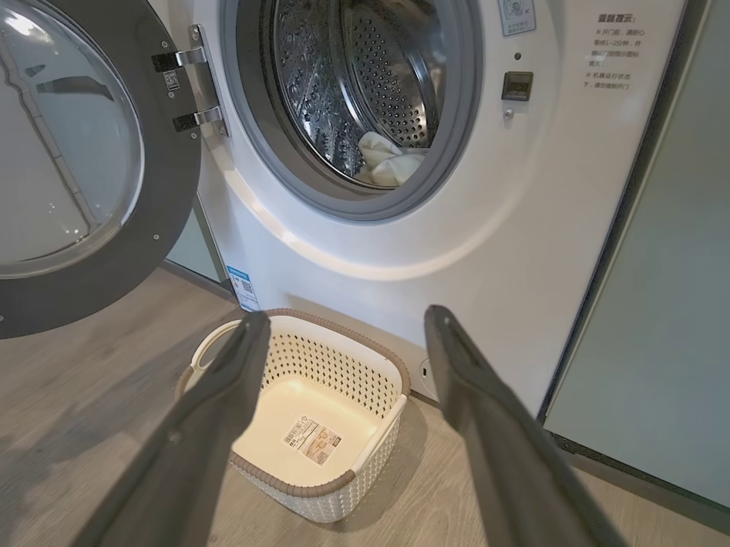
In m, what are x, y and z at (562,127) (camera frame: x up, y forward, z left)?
(0.109, 0.283, -0.146)

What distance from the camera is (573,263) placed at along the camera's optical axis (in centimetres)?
33.9

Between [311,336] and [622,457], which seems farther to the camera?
[311,336]

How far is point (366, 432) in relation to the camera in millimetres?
579

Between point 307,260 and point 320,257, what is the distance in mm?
30

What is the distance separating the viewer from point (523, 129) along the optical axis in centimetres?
31.2

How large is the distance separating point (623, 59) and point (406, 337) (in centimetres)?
39.0

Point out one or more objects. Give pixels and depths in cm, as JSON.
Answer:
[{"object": "steel drum", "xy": [350, 79], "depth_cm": 66.1}, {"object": "clothes", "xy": [388, 162], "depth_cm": 56.8}]

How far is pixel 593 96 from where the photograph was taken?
26.2 cm

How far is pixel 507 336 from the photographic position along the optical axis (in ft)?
1.416

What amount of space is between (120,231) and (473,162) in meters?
0.426

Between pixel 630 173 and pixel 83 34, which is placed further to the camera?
pixel 83 34

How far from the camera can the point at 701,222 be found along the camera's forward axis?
27.1 cm

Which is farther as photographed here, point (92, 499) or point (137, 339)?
point (137, 339)

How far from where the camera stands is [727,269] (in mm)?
279

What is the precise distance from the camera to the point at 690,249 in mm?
285

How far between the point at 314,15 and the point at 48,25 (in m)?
0.369

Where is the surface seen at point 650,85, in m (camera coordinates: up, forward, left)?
(0.121, 0.242, -0.184)
